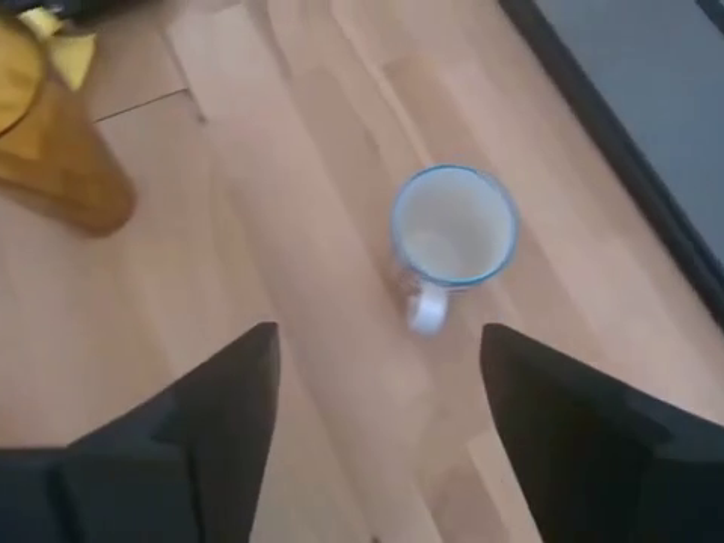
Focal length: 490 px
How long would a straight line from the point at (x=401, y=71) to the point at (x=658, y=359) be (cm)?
Just about 34.5 cm.

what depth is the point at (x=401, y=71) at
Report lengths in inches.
About 19.0 in.

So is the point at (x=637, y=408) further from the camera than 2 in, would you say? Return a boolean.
True

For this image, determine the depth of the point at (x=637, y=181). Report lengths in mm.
About 450 mm.

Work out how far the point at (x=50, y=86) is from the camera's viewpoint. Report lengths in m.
It's about 0.268 m away.

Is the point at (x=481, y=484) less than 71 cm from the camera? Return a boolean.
True

